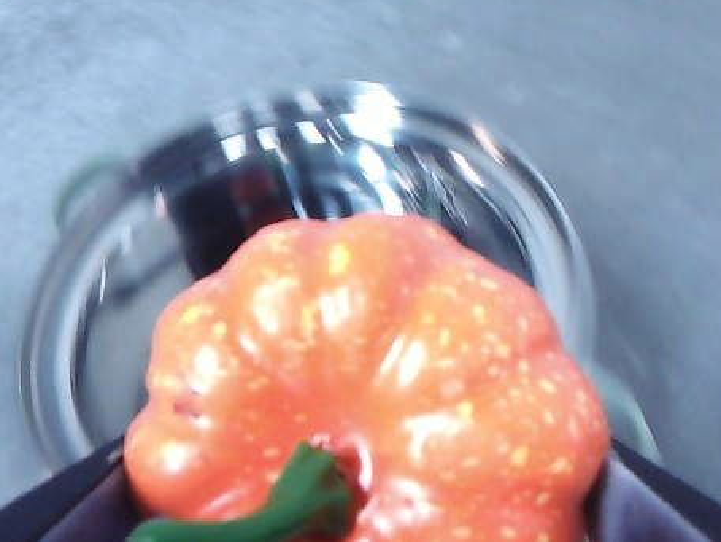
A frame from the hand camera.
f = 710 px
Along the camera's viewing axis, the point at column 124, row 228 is 363 mm out.
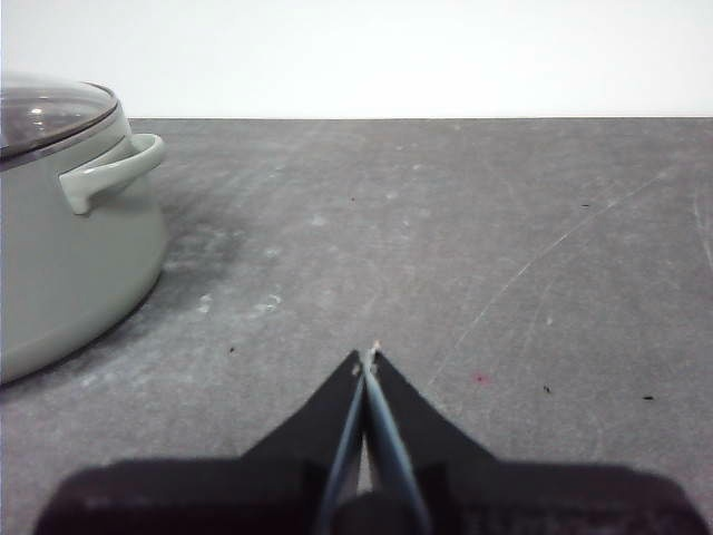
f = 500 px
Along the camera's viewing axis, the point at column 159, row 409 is 288 mm out.
